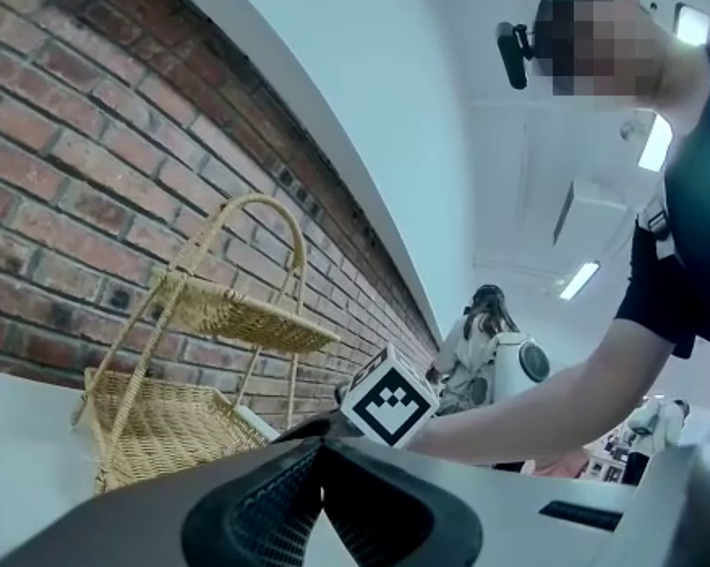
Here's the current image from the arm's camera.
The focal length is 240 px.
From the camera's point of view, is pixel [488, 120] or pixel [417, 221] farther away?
Pixel [488, 120].
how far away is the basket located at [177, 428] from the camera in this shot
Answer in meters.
0.240 m.
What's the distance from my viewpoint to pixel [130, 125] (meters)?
0.277 m.
